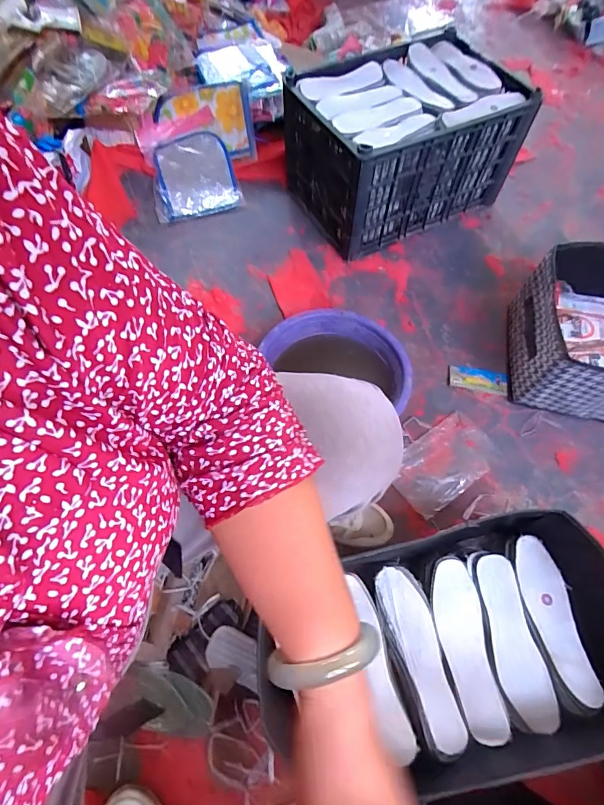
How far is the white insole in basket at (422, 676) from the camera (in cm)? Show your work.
Edges: (389, 567), (448, 760)
Actual size ≈ 27.8 cm
Apparent size = √((448 − 389)² + (760 − 567)²) = 202 px
Focal length ≈ 430 px
Depth = focal length × actual size / apparent size = 430 × 27.8 / 202 = 59.2 cm
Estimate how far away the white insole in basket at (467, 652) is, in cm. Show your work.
Edges: (444, 559), (490, 746)
Actual size ≈ 27.0 cm
Apparent size = √((490 − 444)² + (746 − 559)²) = 193 px
Depth = focal length × actual size / apparent size = 430 × 27.0 / 193 = 60.2 cm
